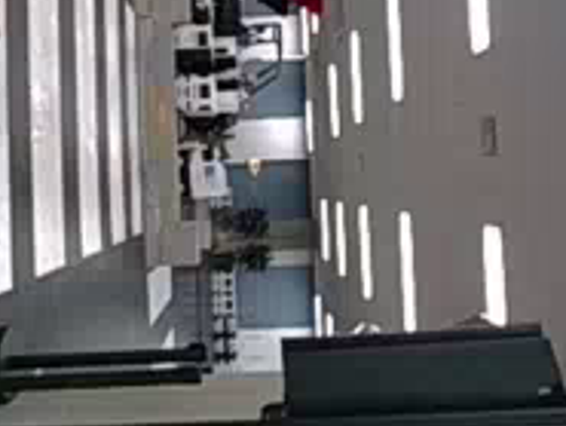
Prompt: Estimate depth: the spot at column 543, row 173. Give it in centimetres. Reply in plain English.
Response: The depth of the spot at column 543, row 173 is 368.2 cm.

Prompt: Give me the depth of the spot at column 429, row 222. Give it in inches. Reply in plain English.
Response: In camera coordinates, the spot at column 429, row 222 has a depth of 231.0 in.

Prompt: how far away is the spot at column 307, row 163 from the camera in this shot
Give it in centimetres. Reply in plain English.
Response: The estimated depth of the spot at column 307, row 163 from the camera is 1272.8 cm.

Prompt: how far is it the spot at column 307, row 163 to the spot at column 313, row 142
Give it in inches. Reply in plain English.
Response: The spot at column 313, row 142 lies at a distance from the spot at column 307, row 163 of about 17.3 in.

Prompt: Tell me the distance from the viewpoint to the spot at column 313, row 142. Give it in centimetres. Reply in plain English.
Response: Along the camera's viewing axis, the spot at column 313, row 142 is 1257.2 cm out.

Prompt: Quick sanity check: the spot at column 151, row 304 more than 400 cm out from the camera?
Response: yes

